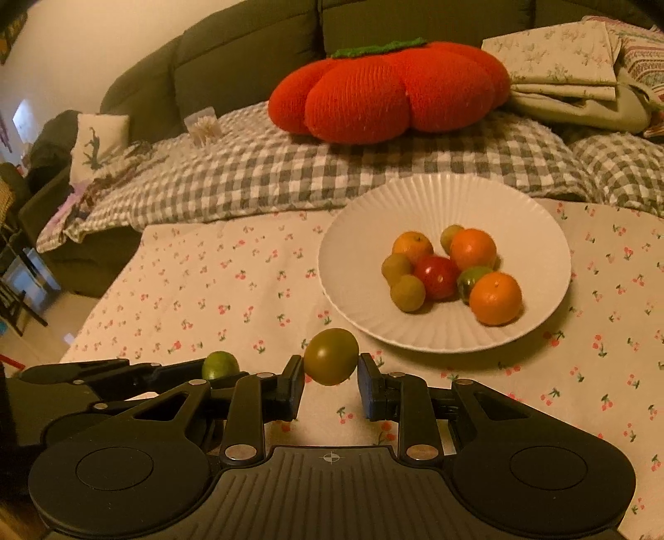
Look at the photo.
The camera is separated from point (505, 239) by 9.7 inches.
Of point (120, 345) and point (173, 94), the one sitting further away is point (173, 94).
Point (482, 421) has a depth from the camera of 2.5 inches.
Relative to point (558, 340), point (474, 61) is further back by 3.6 inches.
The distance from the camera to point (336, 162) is 14.4 inches.
